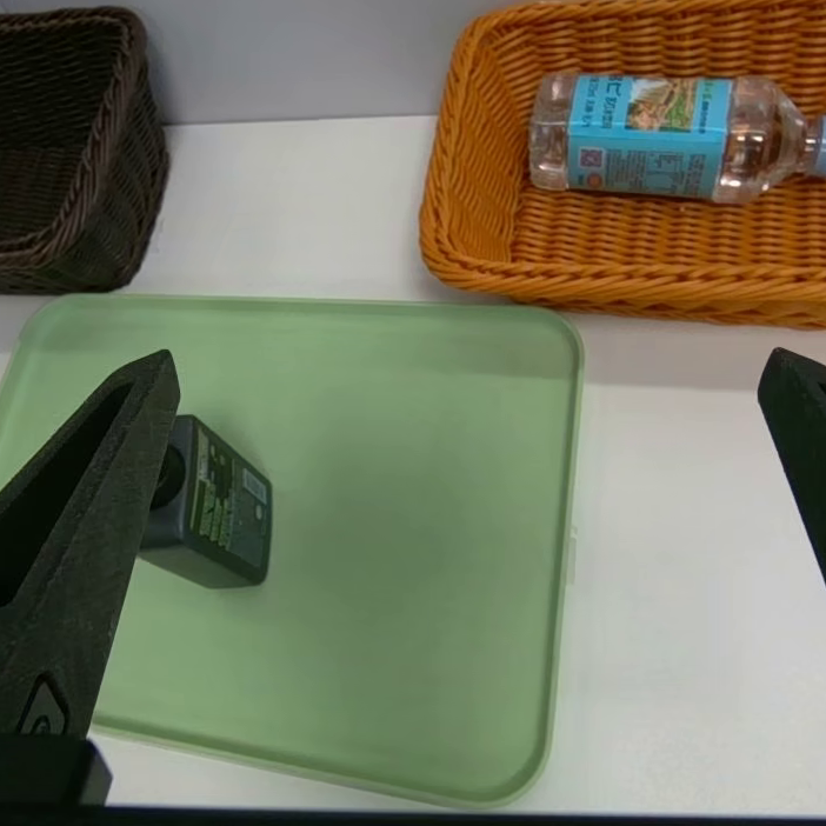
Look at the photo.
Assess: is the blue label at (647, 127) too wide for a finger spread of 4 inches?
No
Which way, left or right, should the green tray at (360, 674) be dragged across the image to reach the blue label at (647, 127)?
Right
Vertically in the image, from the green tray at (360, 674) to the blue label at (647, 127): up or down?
Up
